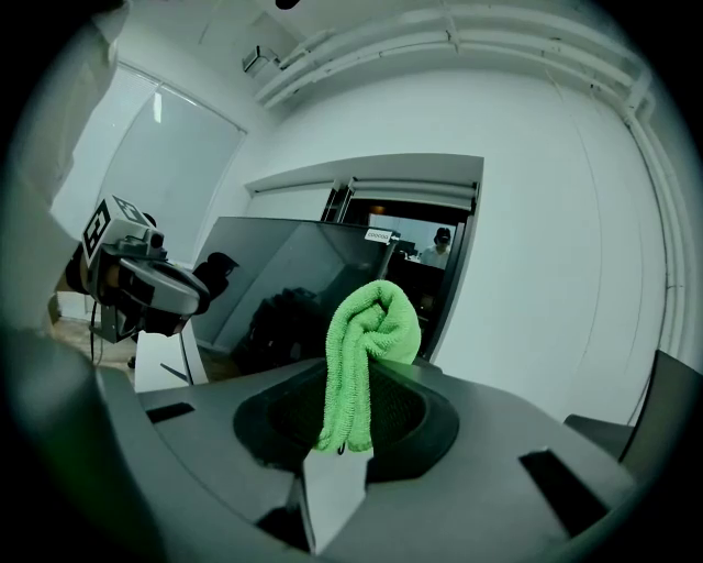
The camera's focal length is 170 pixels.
**Question:** Estimate how far from the lens the cloth is. (Unit: inches)
**Answer:** 3.5 inches

**Question:** Quick one: depth of pixel <426, 265>, in inches?
**Answer:** 34.3 inches

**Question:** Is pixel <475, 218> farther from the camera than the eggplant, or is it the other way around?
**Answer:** Not visible

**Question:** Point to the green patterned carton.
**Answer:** No green patterned carton in this image

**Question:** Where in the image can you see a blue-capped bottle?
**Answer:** Not in the image

**Question:** depth of pixel <334, 250>
(Unit: inches)
**Answer:** 5.9 inches

